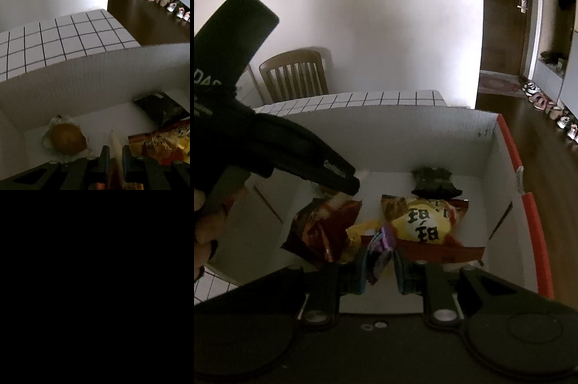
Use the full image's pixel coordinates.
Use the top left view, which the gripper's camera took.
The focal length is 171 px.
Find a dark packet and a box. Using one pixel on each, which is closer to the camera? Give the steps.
Dark packet: pixel (163, 107), depth ≈ 22.7 cm
Box: pixel (94, 75), depth ≈ 18.7 cm
Compare the depths: 18.7 < 22.7
Closer: box
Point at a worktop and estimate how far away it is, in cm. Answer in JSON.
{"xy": [26, 44], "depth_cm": 30.9}
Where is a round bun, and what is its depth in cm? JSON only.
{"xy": [67, 141], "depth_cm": 20.0}
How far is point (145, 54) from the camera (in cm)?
18.7
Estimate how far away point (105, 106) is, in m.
0.254
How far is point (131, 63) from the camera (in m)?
0.191
